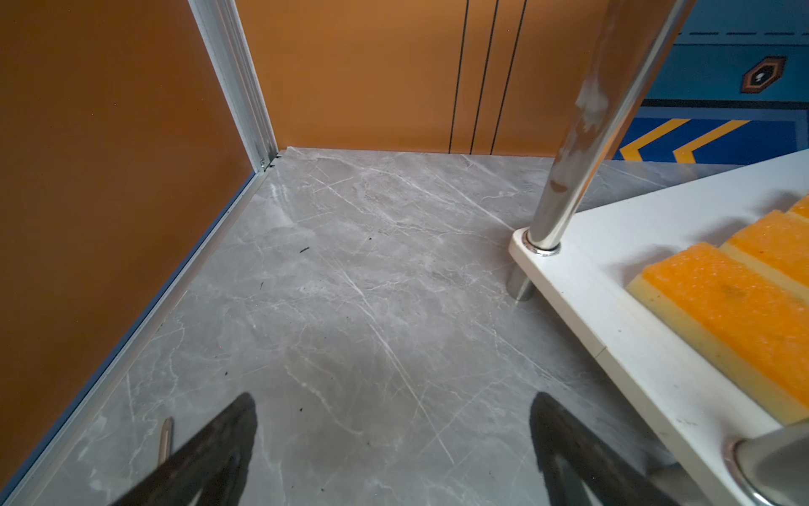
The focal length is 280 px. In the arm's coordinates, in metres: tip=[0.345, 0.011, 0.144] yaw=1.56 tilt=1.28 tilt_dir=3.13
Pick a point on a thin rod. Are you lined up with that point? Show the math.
Thin rod: pixel (165, 437)
Going straight down, the gripper lands at: (395, 488)
Error right in the picture ≈ -0.165 m
Error up in the picture ≈ 0.027 m
Picture right, in the arm's axes = (cos(yaw), sin(yaw)) = (cos(1.56), sin(1.56)) = (0.011, 1.000)
Picture up, in the arm's axes = (-sin(yaw), cos(yaw)) = (-1.000, 0.011)
Move = error right · picture right + error up · picture up = -0.165 · (0.011, 1.000) + 0.027 · (-1.000, 0.011) = (-0.029, -0.165) m
New position = tip + move = (0.345, 0.011) + (-0.029, -0.165) = (0.316, -0.154) m
Length of the move = √((-0.029)² + (-0.165)²) = 0.168 m
Lined up (within 0.02 m)? 0.168 ≥ 0.02, so no
